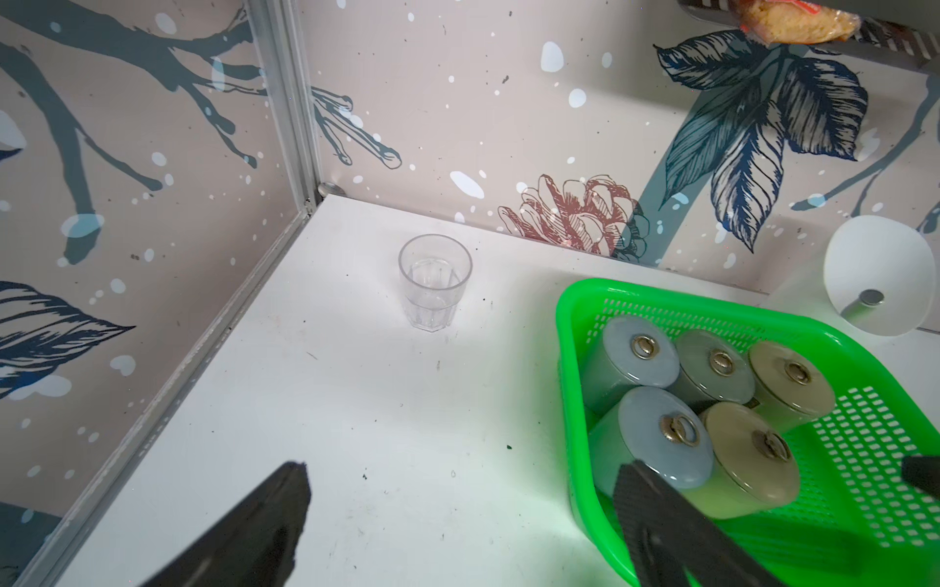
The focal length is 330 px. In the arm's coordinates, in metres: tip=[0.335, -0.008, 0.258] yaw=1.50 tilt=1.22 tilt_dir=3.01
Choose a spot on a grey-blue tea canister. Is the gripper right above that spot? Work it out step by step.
Grey-blue tea canister: at (634, 357)
Where the gripper would land: (416, 562)
Offset right in the picture ~ 0.193 m
Offset up in the picture ~ 0.141 m
Picture right, in the arm's axes = (cos(yaw), sin(yaw)) = (cos(1.50), sin(1.50)) = (0.071, 0.997)
Picture up, in the arm's axes = (-sin(yaw), cos(yaw)) = (-0.997, 0.071)
Move = offset right * picture right + offset up * picture up = 0.193 * (0.071, 0.997) + 0.141 * (-0.997, 0.071) = (-0.127, 0.202) m
Goal = tip + move = (0.335, -0.008) + (-0.127, 0.202) = (0.208, 0.194) m
Distance to move = sqrt((-0.127)**2 + 0.202**2) = 0.239 m
Lined up (within 0.02 m)? 0.239 >= 0.02, so no
